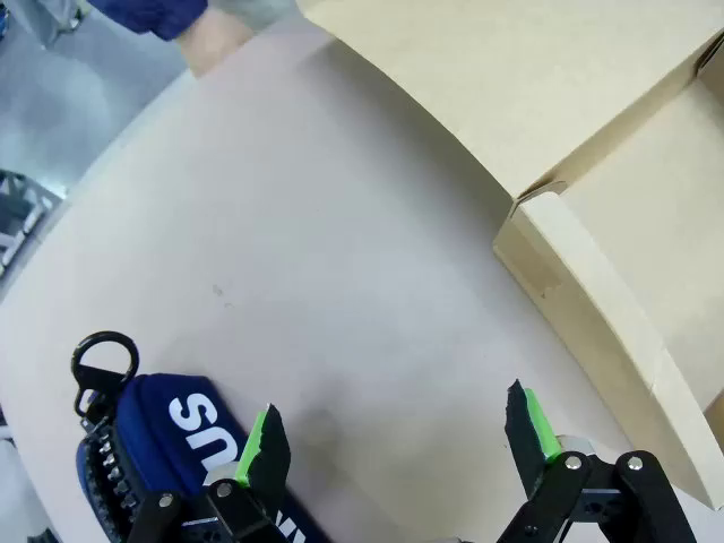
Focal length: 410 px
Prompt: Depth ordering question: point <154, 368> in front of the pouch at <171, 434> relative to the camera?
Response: Nope.

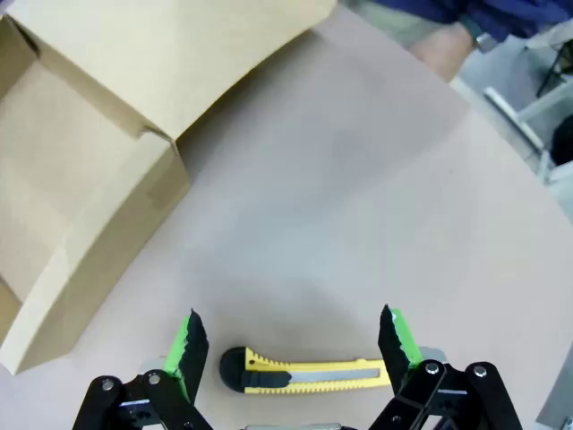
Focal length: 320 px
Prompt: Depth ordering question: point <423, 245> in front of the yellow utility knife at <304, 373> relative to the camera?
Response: Nope.

